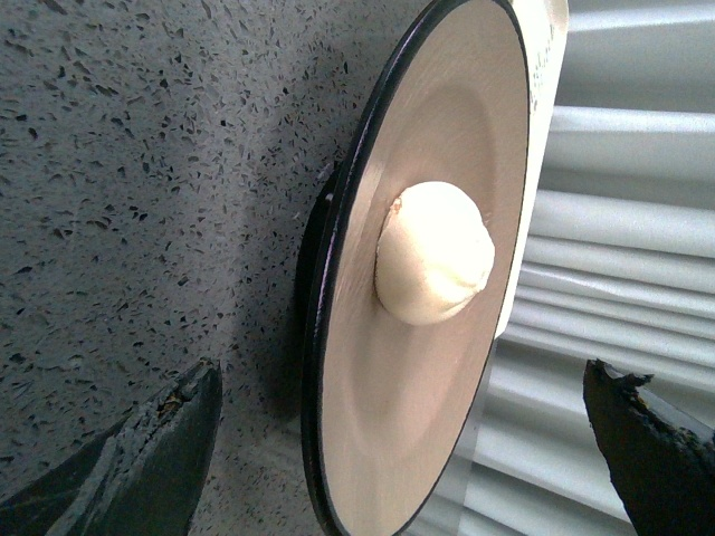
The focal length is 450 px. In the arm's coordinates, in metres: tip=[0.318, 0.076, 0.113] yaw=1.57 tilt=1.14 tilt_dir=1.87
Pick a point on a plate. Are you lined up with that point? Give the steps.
Plate: pixel (380, 408)
Where the gripper would land if it went straight down: (185, 324)
Offset right in the image ≈ 0.085 m
Offset up in the image ≈ -0.066 m
Image right, in the arm's axes = (cos(yaw), sin(yaw)) = (cos(1.57), sin(1.57)) = (0.001, 1.000)
Image up, in the arm's axes = (-sin(yaw), cos(yaw)) = (-1.000, 0.001)
Move = offset right × image right + offset up × image up = 0.085 × (0.001, 1.000) + (-0.066) × (-1.000, 0.001) = (0.066, 0.085) m
Target = tip + move = (0.318, 0.076) + (0.066, 0.085) = (0.384, 0.161) m
Length of the move = √(0.066² + 0.085²) = 0.108 m
Lined up (within 0.02 m)? 0.108 ≥ 0.02, so no
